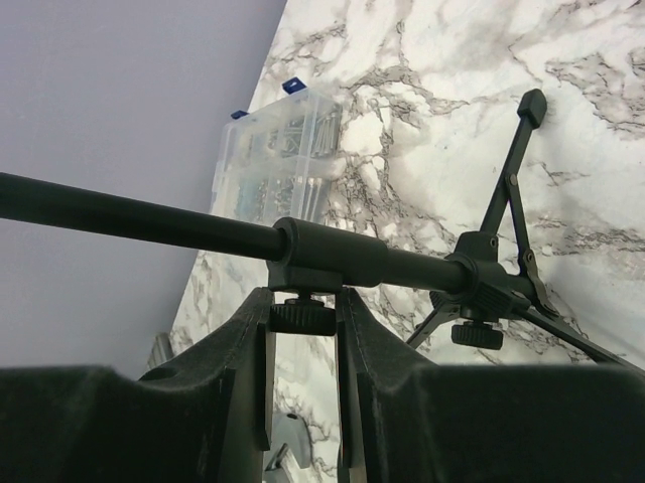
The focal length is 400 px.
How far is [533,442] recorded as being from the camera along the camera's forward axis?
30mm

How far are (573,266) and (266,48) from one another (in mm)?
518

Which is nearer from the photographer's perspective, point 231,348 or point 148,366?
point 231,348

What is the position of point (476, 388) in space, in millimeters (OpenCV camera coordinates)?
(12, 12, 33)

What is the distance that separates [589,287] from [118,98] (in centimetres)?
55.7

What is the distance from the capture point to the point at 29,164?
1.655 ft

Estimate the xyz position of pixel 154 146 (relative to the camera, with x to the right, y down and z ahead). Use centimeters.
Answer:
(-24.4, -13.9, 56.3)

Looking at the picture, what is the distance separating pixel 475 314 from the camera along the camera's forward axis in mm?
174

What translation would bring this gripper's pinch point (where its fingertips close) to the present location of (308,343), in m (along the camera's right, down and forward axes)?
(-0.009, 0.073, 0.218)

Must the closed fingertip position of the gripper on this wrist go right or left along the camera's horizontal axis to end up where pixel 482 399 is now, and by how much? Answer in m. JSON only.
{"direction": "right", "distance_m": 0.019}

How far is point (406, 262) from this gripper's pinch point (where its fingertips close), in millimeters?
38

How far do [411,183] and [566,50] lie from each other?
0.403ft

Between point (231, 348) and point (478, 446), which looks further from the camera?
point (231, 348)

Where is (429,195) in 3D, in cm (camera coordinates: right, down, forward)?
(7.4, -3.4, 28.2)

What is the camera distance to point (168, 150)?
574mm

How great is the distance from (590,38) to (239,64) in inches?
18.29

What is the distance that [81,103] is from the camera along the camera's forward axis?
499 mm

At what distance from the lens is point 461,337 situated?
0.595ft

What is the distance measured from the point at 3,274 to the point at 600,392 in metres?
0.705

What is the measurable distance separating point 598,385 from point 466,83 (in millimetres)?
279

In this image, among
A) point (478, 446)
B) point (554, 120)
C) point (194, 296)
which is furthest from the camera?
point (194, 296)

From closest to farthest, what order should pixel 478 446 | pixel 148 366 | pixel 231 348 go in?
pixel 478 446
pixel 231 348
pixel 148 366

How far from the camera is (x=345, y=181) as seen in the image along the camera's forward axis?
0.361m

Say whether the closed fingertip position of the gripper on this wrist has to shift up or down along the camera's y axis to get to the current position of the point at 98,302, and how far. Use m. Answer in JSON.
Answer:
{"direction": "down", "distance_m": 0.076}

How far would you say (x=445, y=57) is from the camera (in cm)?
28.9

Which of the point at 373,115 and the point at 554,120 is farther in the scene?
the point at 373,115

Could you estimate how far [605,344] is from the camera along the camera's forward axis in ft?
0.610
